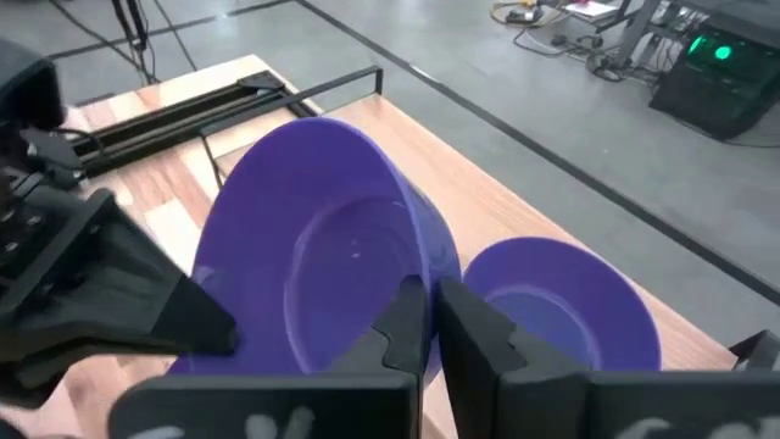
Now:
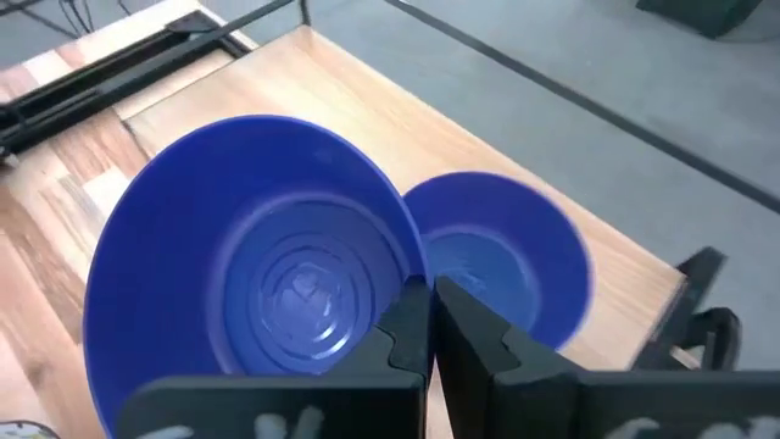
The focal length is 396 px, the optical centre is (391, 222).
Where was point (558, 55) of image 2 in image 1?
[576, 141]
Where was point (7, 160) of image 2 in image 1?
[81, 182]
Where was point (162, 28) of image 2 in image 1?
[233, 82]
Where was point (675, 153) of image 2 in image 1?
[690, 245]
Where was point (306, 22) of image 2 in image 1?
[378, 91]
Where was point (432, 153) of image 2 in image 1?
[494, 218]
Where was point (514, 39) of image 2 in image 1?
[535, 123]
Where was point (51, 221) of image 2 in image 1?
hidden
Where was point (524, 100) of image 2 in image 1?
[542, 180]
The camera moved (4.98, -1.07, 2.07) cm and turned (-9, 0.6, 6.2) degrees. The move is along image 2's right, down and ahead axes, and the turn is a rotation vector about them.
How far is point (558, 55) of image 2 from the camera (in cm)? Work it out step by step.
In image 1: (576, 141)
Lens distortion: small
Without the rotation = (576, 141) rotated by (9, -0.6, -6.2) degrees = (566, 53)
Parallax in x = 566 − 558 = 8 px, too small to triangulate
Estimated depth ≈ 207.4 cm
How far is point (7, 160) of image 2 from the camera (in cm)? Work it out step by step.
In image 1: (81, 182)
Lens distortion: small
Without the rotation = (81, 182) rotated by (9, -0.6, -6.2) degrees = (61, 153)
Parallax in x = 61 − 7 = 54 px
Pixels from centre = 61 − 391 = -330 px
Depth = (focal length × move right − pixels from centre × move ahead) ÷ parallax = (396 × 4.98 − (-330) × 2.07) ÷ 54 = (1972.08 − (-683.1)) ÷ 54 = 2655.18 ÷ 54 = 49.2 cm
